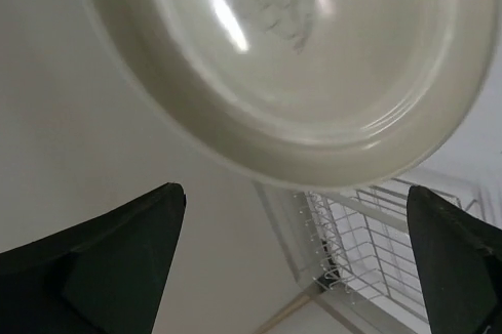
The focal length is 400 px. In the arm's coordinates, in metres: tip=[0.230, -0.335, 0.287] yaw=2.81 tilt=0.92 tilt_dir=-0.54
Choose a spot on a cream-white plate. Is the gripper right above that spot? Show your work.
Cream-white plate: pixel (313, 36)
Spot straight below the gripper: (414, 124)
Offset right in the picture ≈ -0.052 m
Offset up in the picture ≈ 0.028 m
Picture right, in the arm's axes = (cos(yaw), sin(yaw)) = (cos(2.81), sin(2.81)) = (-0.946, 0.326)
Picture up, in the arm's axes = (-sin(yaw), cos(yaw)) = (-0.326, -0.946)
Move = offset right × picture right + offset up × picture up = -0.052 × (-0.946, 0.326) + 0.028 × (-0.326, -0.946) = (0.040, -0.043) m
New position = tip + move = (0.230, -0.335) + (0.040, -0.043) = (0.270, -0.378) m
Length of the move = √(0.040² + (-0.043)²) = 0.059 m
Lined up (within 0.02 m)? 0.059 ≥ 0.02, so no
